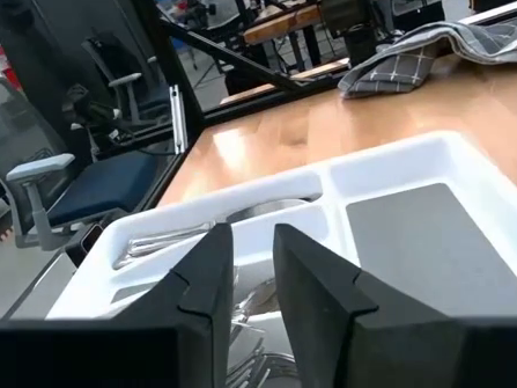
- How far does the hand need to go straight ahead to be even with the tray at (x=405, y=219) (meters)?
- about 0.209 meters
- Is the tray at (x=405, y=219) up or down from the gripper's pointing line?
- down
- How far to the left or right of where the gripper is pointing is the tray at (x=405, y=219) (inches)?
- 6.3 inches to the right
